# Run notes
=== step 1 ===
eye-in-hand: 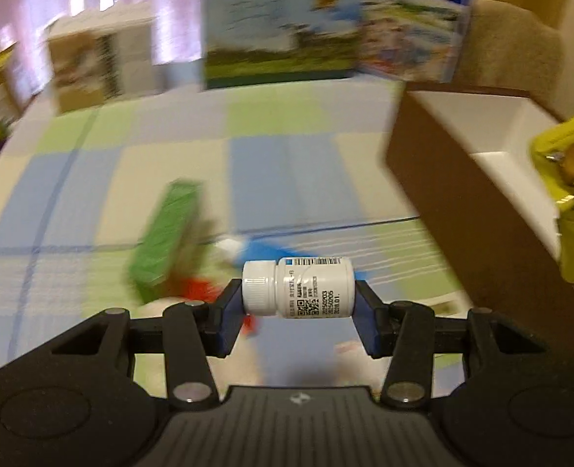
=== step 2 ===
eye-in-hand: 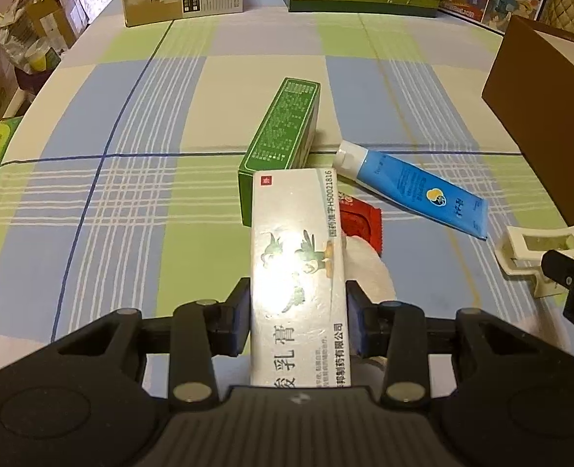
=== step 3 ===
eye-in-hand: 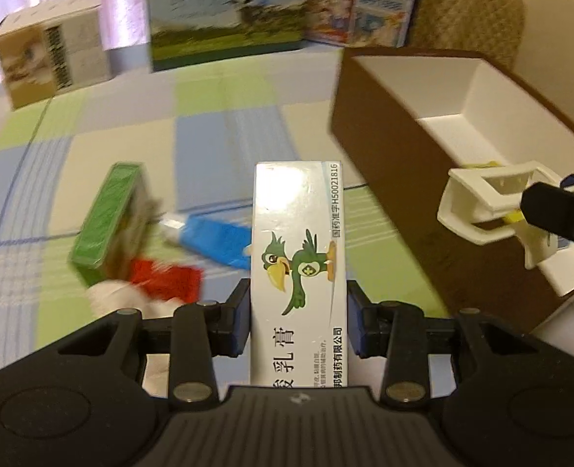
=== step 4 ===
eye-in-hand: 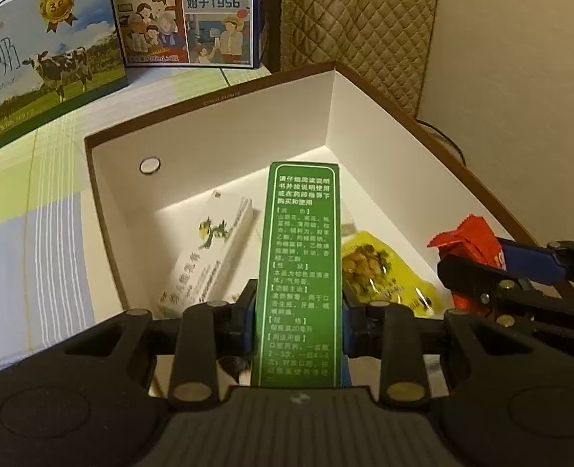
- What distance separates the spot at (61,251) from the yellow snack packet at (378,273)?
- Around 30.4 centimeters, point to point.
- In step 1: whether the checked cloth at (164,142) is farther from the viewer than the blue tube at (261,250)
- yes
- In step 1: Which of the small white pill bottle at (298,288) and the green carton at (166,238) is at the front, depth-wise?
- Closer: the small white pill bottle
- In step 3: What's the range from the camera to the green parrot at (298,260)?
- It's 13.9 centimeters away.
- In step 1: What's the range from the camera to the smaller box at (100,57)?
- It's about 43.8 centimeters away.
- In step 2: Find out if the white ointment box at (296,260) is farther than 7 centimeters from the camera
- yes
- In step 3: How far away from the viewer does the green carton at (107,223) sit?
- It's roughly 26.5 centimeters from the lens.
